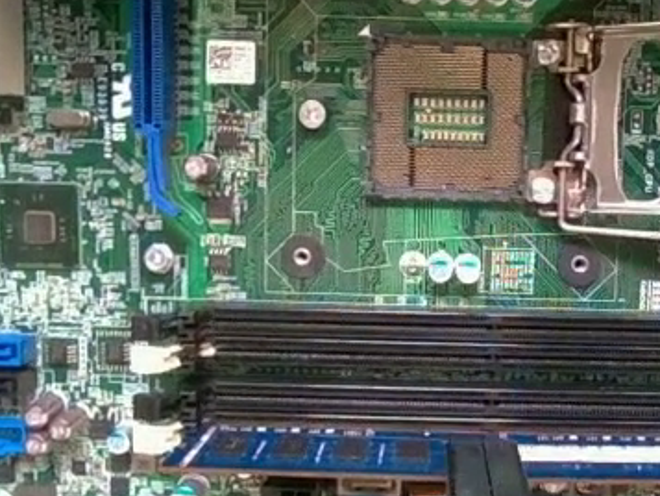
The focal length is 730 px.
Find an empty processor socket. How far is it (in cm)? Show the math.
Pixel: (448, 115)
Edges: (445, 199), (449, 40)
Size in pixels = sqrt((449 - 445)^2 + (199 - 40)^2) = 159 px
Physical size ≈ 4.2 cm
Distance = focal length * physical size / size in pixels = 730 * 4.2 / 159 = 19.3 cm
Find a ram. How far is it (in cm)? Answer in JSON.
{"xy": [320, 450], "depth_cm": 18.2}
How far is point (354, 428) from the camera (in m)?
0.196
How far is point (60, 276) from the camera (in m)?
0.199
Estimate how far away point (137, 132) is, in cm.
18.5
